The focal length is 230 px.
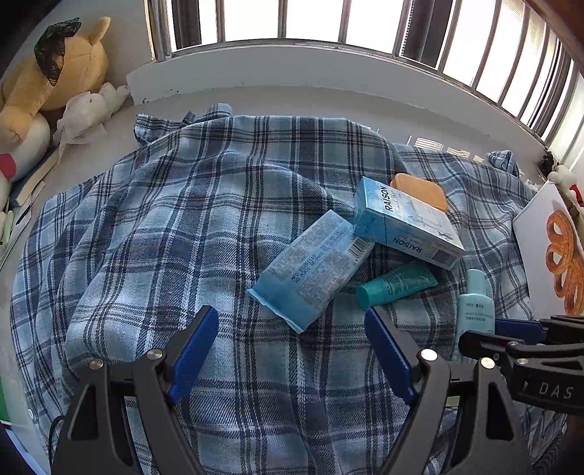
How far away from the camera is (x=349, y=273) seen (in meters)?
0.132

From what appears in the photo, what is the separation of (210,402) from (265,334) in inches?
2.12

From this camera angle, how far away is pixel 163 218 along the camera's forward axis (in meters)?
0.158

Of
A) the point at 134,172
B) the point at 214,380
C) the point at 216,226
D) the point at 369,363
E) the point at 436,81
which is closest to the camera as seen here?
the point at 214,380

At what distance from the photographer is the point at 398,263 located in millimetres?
159

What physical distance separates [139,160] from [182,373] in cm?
23.8

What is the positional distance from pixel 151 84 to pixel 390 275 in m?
0.538

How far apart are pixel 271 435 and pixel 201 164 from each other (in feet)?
0.772

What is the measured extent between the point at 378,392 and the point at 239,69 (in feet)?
1.636

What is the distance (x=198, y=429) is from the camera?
81 millimetres

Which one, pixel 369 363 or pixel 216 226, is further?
pixel 216 226

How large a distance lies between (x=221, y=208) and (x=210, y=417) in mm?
149

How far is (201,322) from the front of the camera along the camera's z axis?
0.094 metres

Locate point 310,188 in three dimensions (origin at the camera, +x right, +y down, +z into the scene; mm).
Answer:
(15, -40, 184)

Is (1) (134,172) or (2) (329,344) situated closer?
(2) (329,344)

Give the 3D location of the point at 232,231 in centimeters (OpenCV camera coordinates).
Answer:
(-4.5, -0.4, 16.5)

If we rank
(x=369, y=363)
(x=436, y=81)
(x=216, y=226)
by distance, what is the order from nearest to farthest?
(x=369, y=363) → (x=216, y=226) → (x=436, y=81)

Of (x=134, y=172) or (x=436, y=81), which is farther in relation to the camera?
(x=436, y=81)

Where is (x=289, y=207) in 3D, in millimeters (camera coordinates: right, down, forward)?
(-2, -25, 188)

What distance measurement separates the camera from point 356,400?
10.8 centimetres

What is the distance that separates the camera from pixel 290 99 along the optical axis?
1.083 feet

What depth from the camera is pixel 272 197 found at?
192mm

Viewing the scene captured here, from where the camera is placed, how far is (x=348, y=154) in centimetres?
22.3
